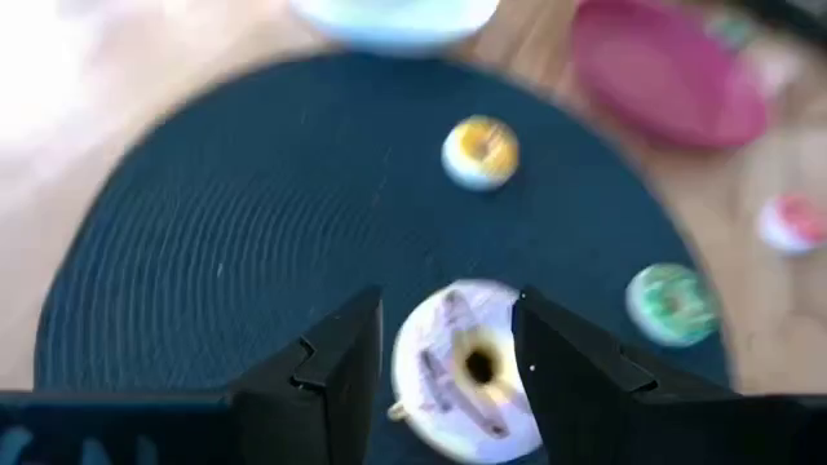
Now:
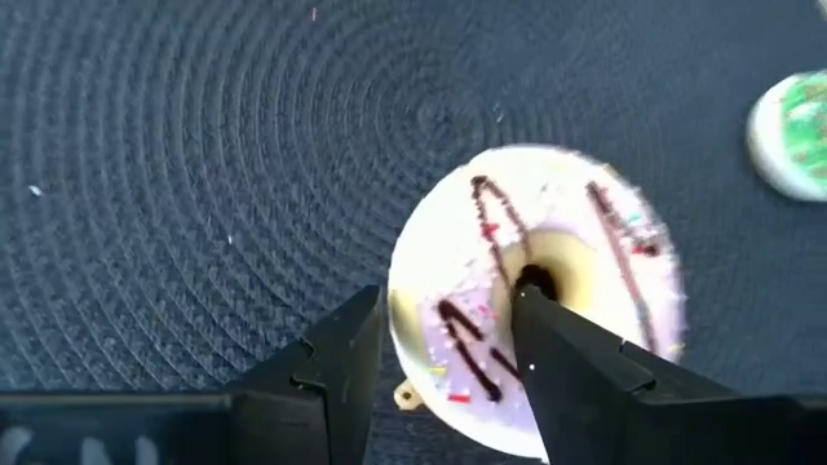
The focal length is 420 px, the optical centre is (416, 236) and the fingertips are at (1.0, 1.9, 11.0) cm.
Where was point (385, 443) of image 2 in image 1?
[380, 461]
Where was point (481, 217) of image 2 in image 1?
[450, 312]
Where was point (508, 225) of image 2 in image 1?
[466, 318]
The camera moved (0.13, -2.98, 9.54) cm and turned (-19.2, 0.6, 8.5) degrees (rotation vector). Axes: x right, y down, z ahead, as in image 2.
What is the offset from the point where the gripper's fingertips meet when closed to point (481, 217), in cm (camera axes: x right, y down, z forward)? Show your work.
Match in image 1: (450, 312)
Lens distortion: small
With the camera's turn undone = (450, 312) rotated by (19.2, -0.6, -8.5) degrees = (446, 165)
Shift in y = 165 − 217 = -52 px
Pixels from centre = 165 − 236 = -71 px
Depth = (focal length × move down − pixels from centre × move ahead) ÷ shift = (420 × (-2.98) − (-71) × 9.54) ÷ (-52) = (-1251.6 − (-677.34)) ÷ (-52) = -574.26 ÷ (-52) = 11.0 cm
Right of the camera = (x − centre x) × depth ÷ focal length = (481 − 416) × 11.0 ÷ 420 = 1.7 cm
Down from the camera = (y − centre y) × depth ÷ focal length = (217 − 236) × 11.0 ÷ 420 = -0.5 cm
From the fingertips = (right, down, depth) − fingertips = (1.7, -0.5, 11.0) − (1.0, 1.9, 11.0) = (0.7, -2.4, 0.0) cm
Would the fingertips close on that exact spot? no
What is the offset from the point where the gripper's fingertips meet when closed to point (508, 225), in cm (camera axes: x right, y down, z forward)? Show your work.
Match in image 1: (466, 318)
Lens distortion: small
With the camera's turn undone = (466, 318) rotated by (19.2, -0.6, -8.5) degrees = (462, 168)
Shift in y = 168 − 225 = -57 px
Pixels from centre = 168 − 236 = -68 px
Depth = (focal length × move down − pixels from centre × move ahead) ÷ shift = (420 × (-2.98) − (-68) × 9.54) ÷ (-57) = (-1251.6 − (-648.72)) ÷ (-57) = -602.88 ÷ (-57) = 10.6 cm
Right of the camera = (x − centre x) × depth ÷ focal length = (508 − 416) × 10.6 ÷ 420 = 2.3 cm
Down from the camera = (y − centre y) × depth ÷ focal length = (225 − 236) × 10.6 ÷ 420 = -0.3 cm
From the fingertips = (right, down, depth) − fingertips = (2.3, -0.3, 10.6) − (1.0, 1.9, 11.0) = (1.3, -2.2, -0.4) cm
Would the fingertips close on that exact spot? no
